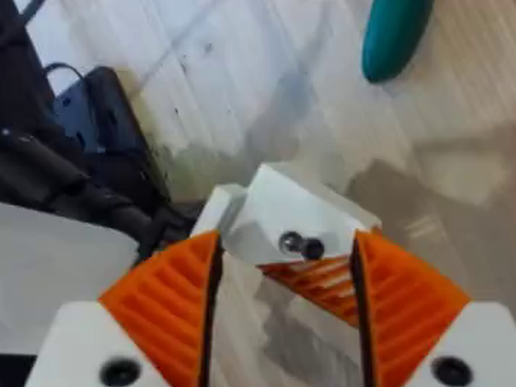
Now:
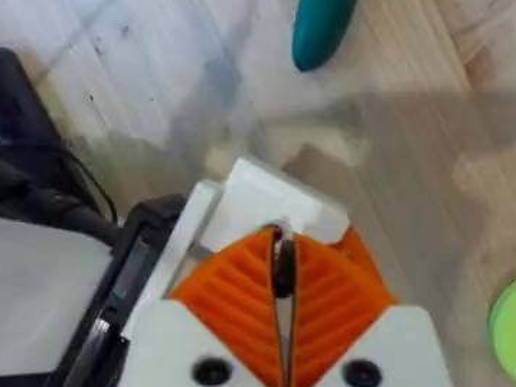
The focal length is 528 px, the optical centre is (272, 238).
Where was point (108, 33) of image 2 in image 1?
[194, 51]
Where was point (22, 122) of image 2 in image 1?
[115, 133]
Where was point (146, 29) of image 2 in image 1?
[227, 46]
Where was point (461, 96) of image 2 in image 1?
out of view
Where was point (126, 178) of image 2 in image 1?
[201, 187]
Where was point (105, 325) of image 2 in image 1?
hidden
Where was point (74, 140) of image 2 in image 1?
[159, 150]
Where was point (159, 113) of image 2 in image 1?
[235, 125]
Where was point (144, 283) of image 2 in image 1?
hidden
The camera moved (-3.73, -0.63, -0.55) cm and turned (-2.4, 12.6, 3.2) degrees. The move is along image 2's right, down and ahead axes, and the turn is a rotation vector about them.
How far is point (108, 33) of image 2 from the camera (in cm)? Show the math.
Same point in image 1: (194, 51)
Lens distortion: small
Without the rotation = (194, 51) rotated by (2.4, -12.6, -3.2) degrees = (55, 21)
Shift in x = 55 - 108 = -53 px
Pixels from centre = 55 - 272 = -217 px
Depth = (focal length * move right - pixels from centre * move ahead) / shift = (528 * (-3.73) - (-217) * (-0.55)) / (-53) = (-1969.44 - 119.35) / (-53) = -2088.79 / (-53) = 39.4 cm
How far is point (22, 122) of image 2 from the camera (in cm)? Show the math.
Same point in image 1: (115, 133)
Lens distortion: small
Without the rotation = (115, 133) rotated by (2.4, -12.6, -3.2) degrees = (-32, 111)
Shift in x = -32 - 22 = -54 px
Pixels from centre = -32 - 272 = -304 px
Depth = (focal length * move right - pixels from centre * move ahead) / shift = (528 * (-3.73) - (-304) * (-0.55)) / (-54) = (-1969.44 - 167.2) / (-54) = -2136.64 / (-54) = 39.6 cm
